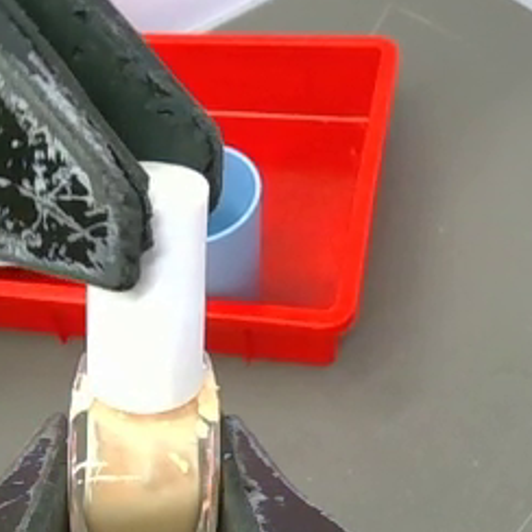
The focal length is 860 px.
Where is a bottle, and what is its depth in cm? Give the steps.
Pixel: (144, 402)
Opposite edges: (73, 399), (216, 399)
Apparent span = 216 - 73 = 143 px
Actual span ≈ 2.0 cm
Depth = focal length * actual span / apparent span = 860 * 2.0 / 143 = 12.0 cm
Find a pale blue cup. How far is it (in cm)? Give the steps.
Pixel: (243, 243)
Opposite edges: (232, 297), (237, 151)
Apparent span = sqrt((237 - 232)^2 + (297 - 151)^2) = 146 px
Actual span ≈ 9.8 cm
Depth = focal length * actual span / apparent span = 860 * 9.8 / 146 = 57.7 cm
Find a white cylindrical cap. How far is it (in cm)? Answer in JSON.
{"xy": [144, 332], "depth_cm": 10.9}
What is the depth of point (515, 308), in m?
0.615
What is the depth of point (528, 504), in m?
0.530
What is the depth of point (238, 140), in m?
0.763
